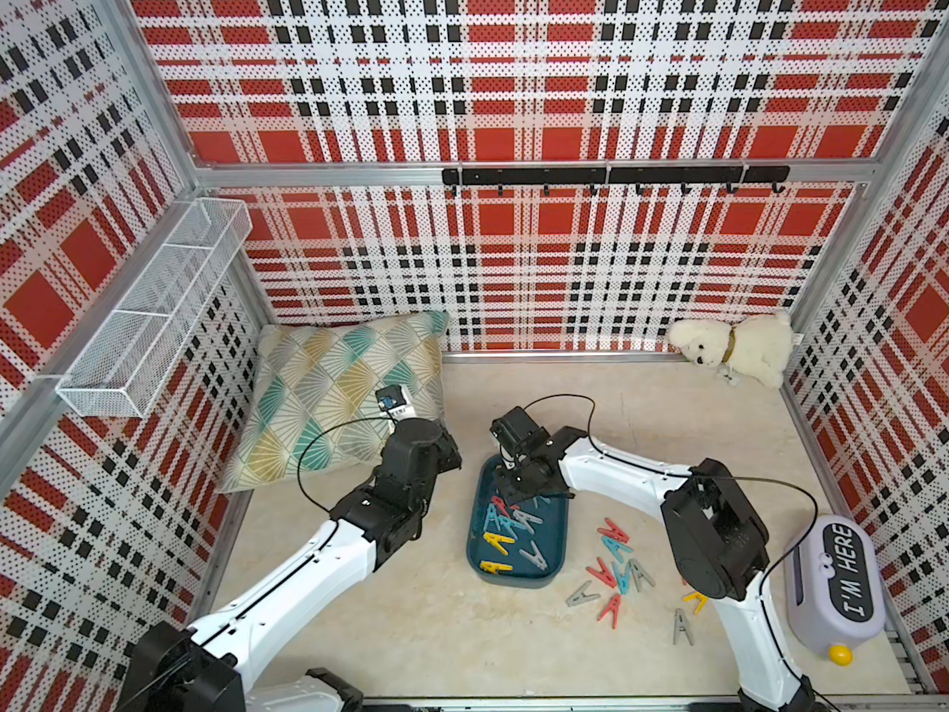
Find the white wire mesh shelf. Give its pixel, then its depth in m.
(123, 368), 0.704 m
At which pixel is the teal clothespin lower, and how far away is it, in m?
(624, 581), 0.893 m
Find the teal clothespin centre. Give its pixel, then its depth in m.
(615, 548), 0.930 m
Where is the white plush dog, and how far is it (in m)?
(760, 350), 1.159 m
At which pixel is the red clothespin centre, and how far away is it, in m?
(614, 530), 0.953 m
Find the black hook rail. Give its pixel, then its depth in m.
(590, 177), 0.910 m
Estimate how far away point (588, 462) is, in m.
0.671
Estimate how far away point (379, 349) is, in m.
1.029
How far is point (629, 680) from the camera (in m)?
0.806
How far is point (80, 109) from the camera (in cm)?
69.6
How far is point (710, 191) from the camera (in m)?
0.971
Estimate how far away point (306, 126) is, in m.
0.866
